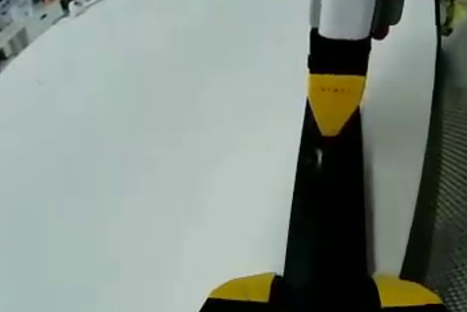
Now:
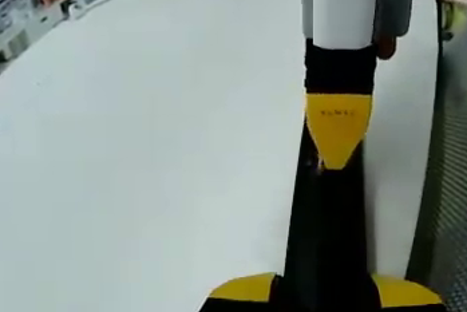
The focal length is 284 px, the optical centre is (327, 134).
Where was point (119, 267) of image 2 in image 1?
[119, 261]
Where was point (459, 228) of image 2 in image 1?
[457, 223]
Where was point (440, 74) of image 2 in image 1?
[439, 69]
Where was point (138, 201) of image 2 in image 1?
[137, 196]
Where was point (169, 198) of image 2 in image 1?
[168, 193]
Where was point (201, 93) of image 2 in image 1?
[200, 88]
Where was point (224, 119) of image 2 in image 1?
[222, 114]
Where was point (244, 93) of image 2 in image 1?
[243, 88]
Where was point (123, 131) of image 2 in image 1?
[123, 127]
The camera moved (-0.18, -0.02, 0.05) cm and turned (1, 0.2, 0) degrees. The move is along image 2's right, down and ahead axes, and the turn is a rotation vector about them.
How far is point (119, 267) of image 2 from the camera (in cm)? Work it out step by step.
Same point in image 1: (119, 261)
Lens distortion: too large to triangulate
Depth by eye ~ 11.9 cm
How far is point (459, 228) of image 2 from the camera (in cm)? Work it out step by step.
Same point in image 1: (457, 223)
Lens distortion: too large to triangulate
Depth by eye ~ 14.1 cm
